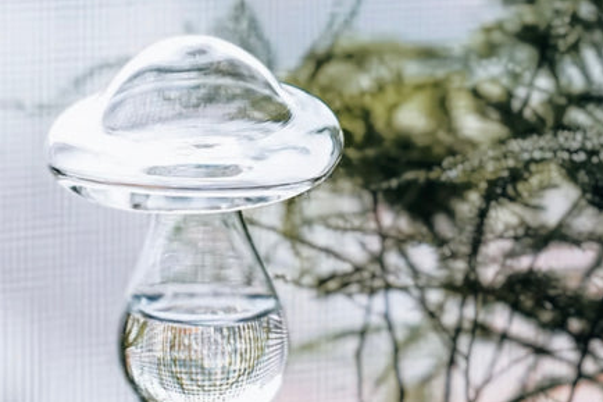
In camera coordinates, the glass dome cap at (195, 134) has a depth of 57.7 cm.
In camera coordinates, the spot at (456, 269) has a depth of 67.3 cm.
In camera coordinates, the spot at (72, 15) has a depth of 66.5 cm.
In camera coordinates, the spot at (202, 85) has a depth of 58.6 cm.
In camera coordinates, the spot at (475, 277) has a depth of 67.2 cm.
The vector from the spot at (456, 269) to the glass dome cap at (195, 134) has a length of 12.4 cm.
